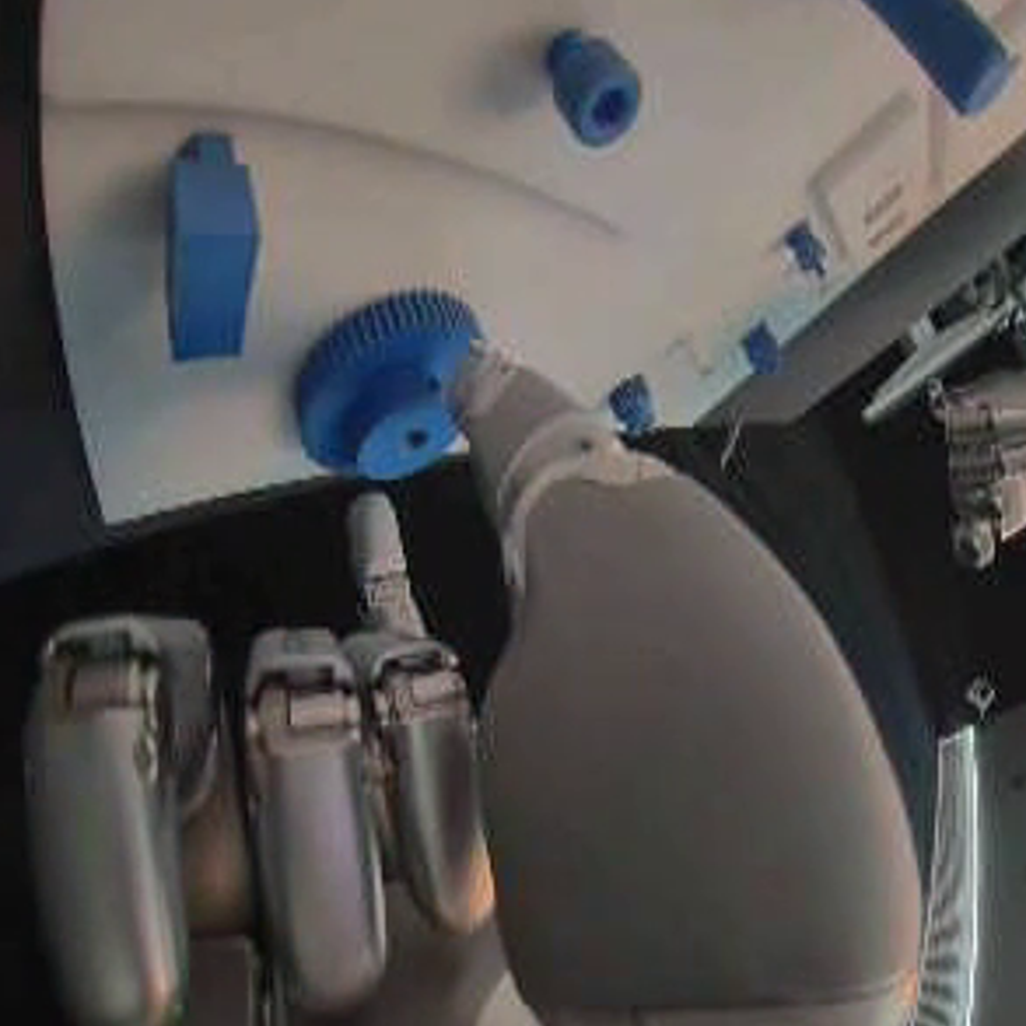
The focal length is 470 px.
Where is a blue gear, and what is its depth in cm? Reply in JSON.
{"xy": [383, 386], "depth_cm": 12.0}
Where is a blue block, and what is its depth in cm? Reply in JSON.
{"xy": [211, 246], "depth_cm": 5.1}
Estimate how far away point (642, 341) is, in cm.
20.2
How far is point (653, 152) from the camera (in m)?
0.093
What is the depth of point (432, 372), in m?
0.126
